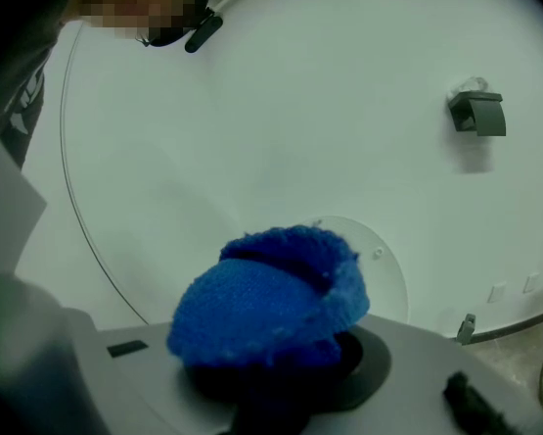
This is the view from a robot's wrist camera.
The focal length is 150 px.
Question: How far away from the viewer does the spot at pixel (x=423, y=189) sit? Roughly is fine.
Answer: 13 in.

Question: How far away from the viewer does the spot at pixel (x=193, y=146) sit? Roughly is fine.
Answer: 27 in.

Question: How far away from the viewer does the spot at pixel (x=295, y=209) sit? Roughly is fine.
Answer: 26 in.

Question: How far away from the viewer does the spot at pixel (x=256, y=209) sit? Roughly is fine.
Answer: 31 in.

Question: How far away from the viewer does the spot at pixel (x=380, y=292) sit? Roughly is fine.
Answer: 9 in.

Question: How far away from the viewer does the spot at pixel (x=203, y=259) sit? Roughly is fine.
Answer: 26 in.

